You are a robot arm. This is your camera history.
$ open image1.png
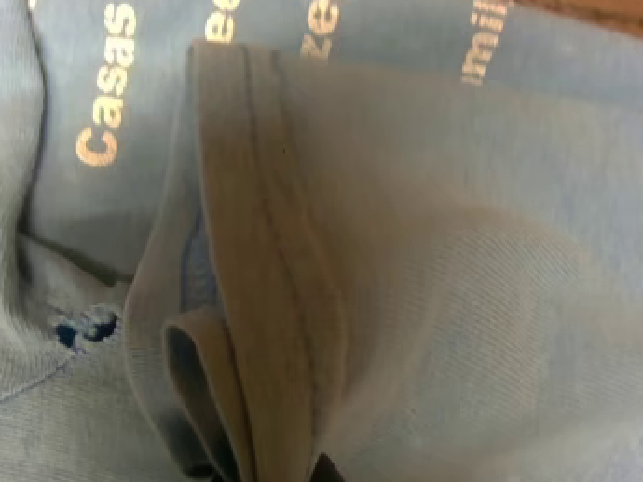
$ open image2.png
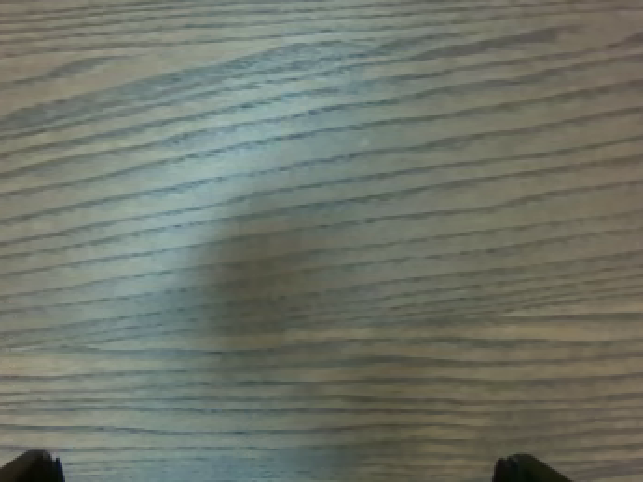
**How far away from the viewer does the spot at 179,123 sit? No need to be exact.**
Maybe 25 cm.

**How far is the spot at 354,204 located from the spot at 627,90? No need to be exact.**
Straight line: 12 cm.

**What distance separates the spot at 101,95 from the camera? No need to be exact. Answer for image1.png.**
The depth is 13 cm.

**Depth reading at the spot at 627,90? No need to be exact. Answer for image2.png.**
Approximately 27 cm.

